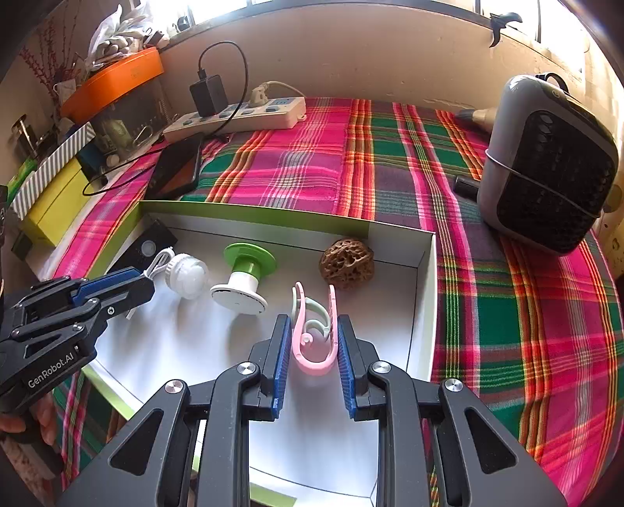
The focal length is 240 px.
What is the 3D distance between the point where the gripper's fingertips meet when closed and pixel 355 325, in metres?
0.02

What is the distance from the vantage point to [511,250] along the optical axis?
14.5 cm

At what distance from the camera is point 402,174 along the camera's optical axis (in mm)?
207

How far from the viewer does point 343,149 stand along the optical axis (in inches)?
9.56

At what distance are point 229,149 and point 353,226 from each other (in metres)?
0.22

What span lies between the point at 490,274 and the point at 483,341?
52 millimetres

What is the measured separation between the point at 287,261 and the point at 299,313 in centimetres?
4.8

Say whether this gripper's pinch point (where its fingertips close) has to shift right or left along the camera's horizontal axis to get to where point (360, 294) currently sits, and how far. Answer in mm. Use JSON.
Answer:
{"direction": "right", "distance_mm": 29}

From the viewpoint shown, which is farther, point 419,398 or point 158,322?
point 158,322

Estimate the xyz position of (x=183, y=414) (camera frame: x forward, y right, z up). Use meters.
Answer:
(0.056, -0.040, -0.048)

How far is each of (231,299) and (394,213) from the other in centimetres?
13.6

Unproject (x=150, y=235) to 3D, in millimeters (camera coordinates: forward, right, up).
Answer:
(160, -128, 21)

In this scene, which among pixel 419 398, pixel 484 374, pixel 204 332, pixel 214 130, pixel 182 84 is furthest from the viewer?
pixel 182 84

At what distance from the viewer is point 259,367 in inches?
3.09

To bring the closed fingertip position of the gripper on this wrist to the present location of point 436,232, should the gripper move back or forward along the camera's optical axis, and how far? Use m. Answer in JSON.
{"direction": "forward", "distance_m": 0.035}

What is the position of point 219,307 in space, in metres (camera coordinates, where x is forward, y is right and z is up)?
(0.147, -0.059, -0.030)

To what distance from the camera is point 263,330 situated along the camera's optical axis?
136 mm

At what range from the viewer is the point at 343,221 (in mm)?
134

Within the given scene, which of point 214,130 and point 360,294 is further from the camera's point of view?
point 214,130

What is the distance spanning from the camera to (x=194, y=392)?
0.07m

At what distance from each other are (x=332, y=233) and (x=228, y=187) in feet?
0.44

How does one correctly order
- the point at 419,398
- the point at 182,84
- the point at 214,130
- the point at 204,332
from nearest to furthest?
the point at 419,398 < the point at 204,332 < the point at 214,130 < the point at 182,84

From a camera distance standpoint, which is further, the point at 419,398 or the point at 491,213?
the point at 491,213

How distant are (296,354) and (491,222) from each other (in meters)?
0.17

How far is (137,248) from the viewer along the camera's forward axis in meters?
0.15

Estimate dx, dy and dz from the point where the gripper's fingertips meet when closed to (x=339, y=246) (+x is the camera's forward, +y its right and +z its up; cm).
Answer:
(0.0, 1.5, 4.5)

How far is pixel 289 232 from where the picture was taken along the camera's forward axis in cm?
15.4
